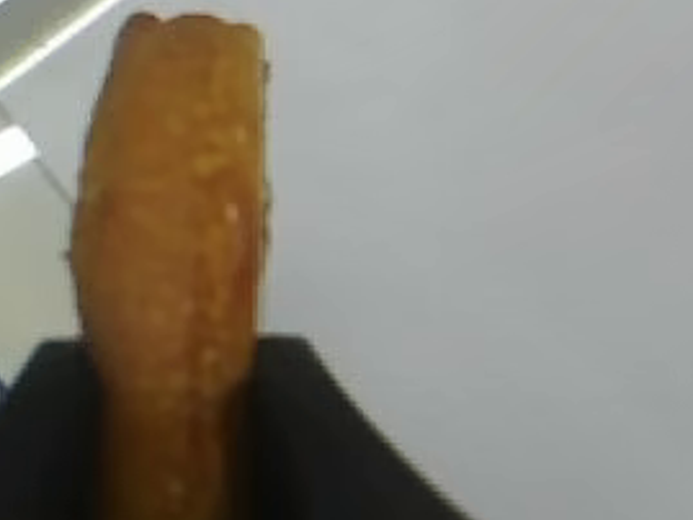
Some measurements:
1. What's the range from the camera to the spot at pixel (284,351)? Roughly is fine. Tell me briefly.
Maybe 115mm.
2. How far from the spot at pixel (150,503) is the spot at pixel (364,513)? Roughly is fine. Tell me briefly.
roughly 27mm
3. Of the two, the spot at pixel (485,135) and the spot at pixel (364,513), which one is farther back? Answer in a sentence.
The more distant is the spot at pixel (485,135).
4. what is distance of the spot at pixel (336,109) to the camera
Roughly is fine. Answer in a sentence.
It's roughly 324mm from the lens.
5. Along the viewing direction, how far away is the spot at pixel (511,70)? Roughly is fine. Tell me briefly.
Close to 331mm.
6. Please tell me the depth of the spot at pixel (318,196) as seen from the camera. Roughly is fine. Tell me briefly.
Roughly 322mm.
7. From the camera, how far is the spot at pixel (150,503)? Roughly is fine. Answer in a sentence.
It's roughly 107mm from the lens.
